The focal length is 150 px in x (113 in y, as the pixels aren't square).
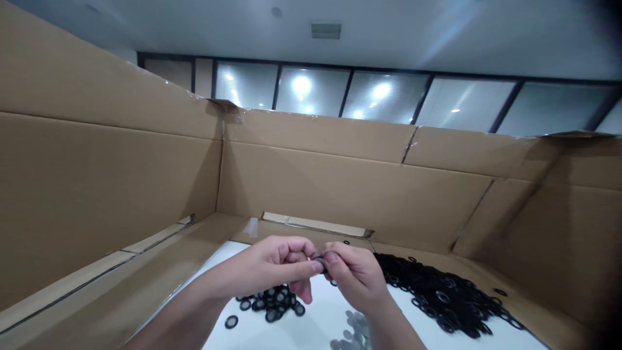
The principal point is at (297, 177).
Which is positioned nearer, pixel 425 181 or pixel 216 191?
pixel 425 181

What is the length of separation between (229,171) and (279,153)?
0.845ft

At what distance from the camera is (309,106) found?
4.113 meters

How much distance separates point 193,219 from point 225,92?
3.060 meters

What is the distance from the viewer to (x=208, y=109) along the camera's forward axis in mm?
549

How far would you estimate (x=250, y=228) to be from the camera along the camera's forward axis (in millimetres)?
645

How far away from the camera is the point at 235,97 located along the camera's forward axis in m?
2.992

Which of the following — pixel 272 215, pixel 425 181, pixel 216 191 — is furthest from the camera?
pixel 272 215

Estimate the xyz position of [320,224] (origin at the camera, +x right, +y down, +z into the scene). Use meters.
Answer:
(0.115, 0.314, 0.774)

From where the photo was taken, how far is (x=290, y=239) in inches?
7.63

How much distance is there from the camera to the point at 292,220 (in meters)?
0.772

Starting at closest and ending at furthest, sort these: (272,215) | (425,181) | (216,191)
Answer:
(425,181), (216,191), (272,215)

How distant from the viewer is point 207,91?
242.1cm

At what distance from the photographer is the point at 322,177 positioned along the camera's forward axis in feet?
2.079

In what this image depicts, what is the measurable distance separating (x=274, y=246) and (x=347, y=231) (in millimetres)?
657

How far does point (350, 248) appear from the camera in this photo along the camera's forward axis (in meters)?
0.177

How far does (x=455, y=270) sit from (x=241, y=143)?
102.0 centimetres

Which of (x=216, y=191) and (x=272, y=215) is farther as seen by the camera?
(x=272, y=215)

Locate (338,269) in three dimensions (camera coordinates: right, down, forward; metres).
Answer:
(0.044, 0.127, 0.161)

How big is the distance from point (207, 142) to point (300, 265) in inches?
23.95

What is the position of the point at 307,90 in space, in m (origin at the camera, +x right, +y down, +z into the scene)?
(0.191, -2.279, 2.990)

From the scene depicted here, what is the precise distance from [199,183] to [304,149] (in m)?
0.447
